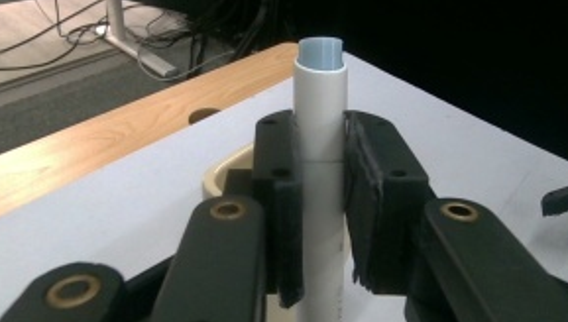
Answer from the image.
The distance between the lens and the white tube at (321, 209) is 0.110 meters.
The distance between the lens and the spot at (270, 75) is 0.607 meters.
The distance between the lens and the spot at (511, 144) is 0.516 meters.
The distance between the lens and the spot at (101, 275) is 0.064 meters.
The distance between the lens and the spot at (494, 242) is 0.068 meters.
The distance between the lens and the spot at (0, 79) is 1.575 meters.
